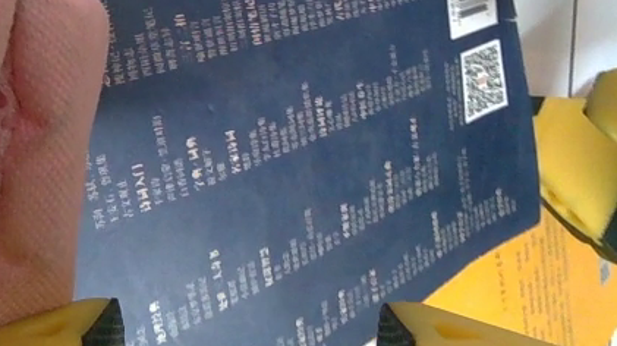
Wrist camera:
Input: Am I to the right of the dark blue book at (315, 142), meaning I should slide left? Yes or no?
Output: No
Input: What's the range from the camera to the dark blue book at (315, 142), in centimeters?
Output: 15.8 cm
